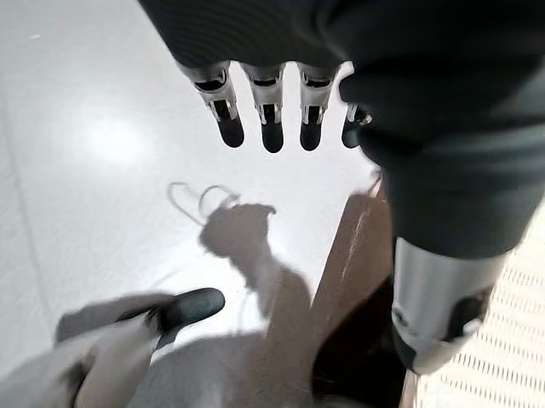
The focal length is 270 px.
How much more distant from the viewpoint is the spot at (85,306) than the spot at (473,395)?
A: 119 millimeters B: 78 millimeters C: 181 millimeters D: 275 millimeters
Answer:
C: 181 millimeters
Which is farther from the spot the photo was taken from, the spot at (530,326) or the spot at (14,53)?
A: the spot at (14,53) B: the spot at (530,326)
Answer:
A: the spot at (14,53)
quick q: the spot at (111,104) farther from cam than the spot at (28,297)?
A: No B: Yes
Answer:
B: Yes
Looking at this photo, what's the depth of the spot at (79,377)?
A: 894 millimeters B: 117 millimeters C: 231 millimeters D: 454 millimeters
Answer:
C: 231 millimeters
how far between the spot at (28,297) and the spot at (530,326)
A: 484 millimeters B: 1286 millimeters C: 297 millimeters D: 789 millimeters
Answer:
D: 789 millimeters
